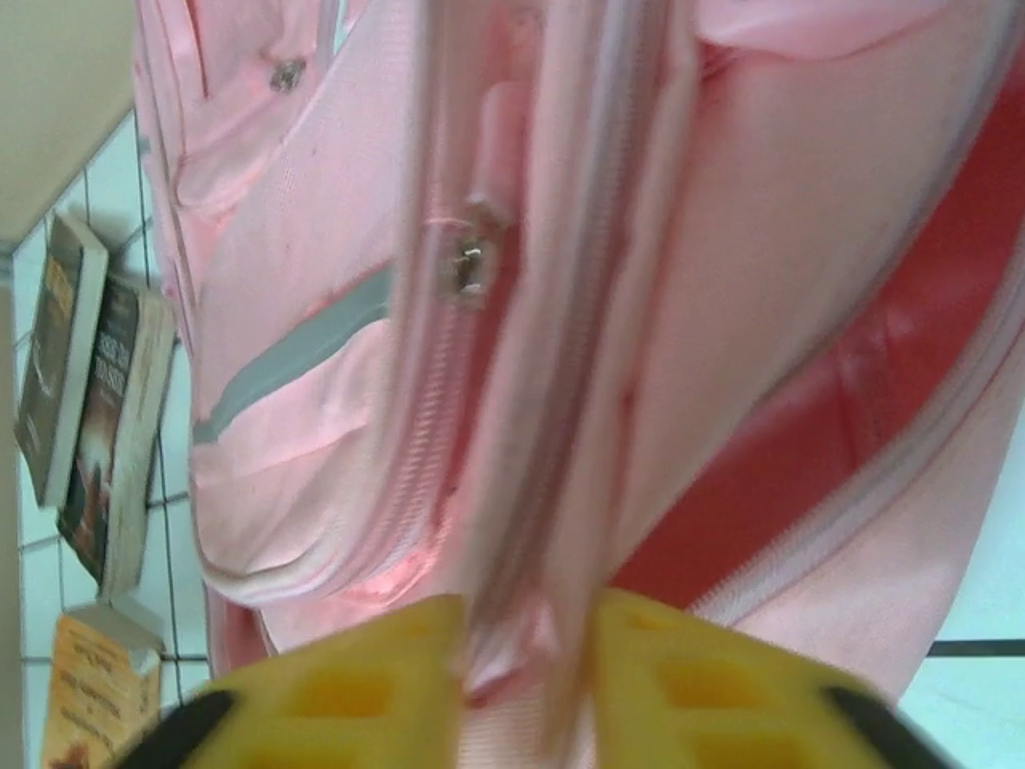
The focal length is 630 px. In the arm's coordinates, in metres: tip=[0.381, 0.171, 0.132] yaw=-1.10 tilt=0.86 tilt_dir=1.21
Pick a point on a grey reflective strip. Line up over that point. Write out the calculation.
Grey reflective strip: pixel (322, 335)
Where the gripper would land: (526, 624)
Error right in the image ~ -0.095 m
Error up in the image ~ 0.063 m
Image right, in the arm's axes = (cos(yaw), sin(yaw)) = (cos(-1.10), sin(-1.10)) = (0.454, -0.891)
Image up, in the arm's axes = (-sin(yaw), cos(yaw)) = (0.891, 0.454)
Move = error right * image right + error up * image up = -0.095 * (0.454, -0.891) + 0.063 * (0.891, 0.454) = (0.013, 0.113) m
Target = tip + move = (0.381, 0.171) + (0.013, 0.113) = (0.394, 0.284) m
Distance to move = sqrt(0.013**2 + 0.113**2) = 0.114 m
Already lined up (within 0.02 m)? 0.114 >= 0.02, so no
